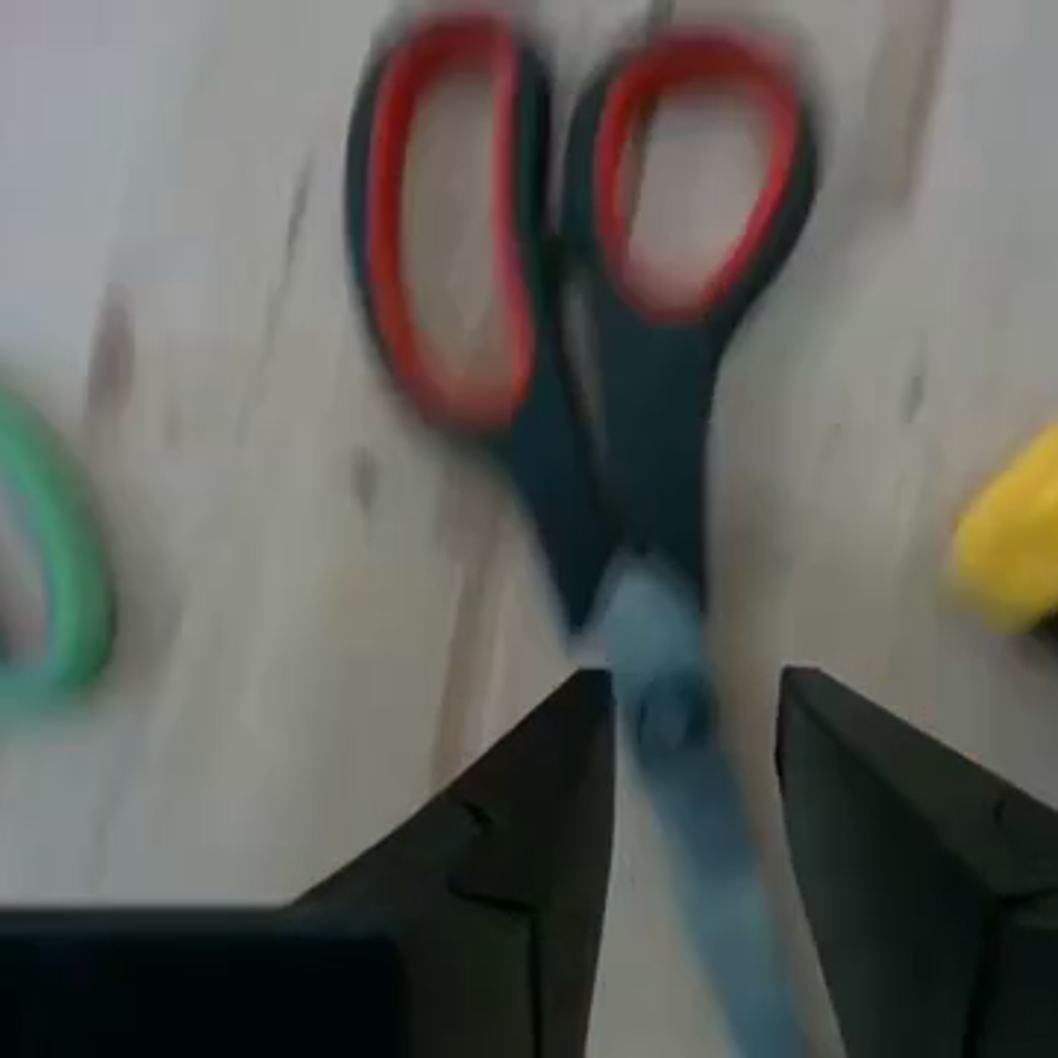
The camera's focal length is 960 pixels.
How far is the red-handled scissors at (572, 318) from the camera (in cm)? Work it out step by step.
True size ≈ 8.0 cm
Edge pixels: (555, 588), (588, 83)
Apparent size = √((588 - 555)² + (588 - 83)²) = 506 px
Distance = focal length × true size / apparent size = 960 × 8.0 / 506 = 15.2 cm
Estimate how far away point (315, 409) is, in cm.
15.7
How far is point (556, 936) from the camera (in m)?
0.066
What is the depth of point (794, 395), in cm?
15.0
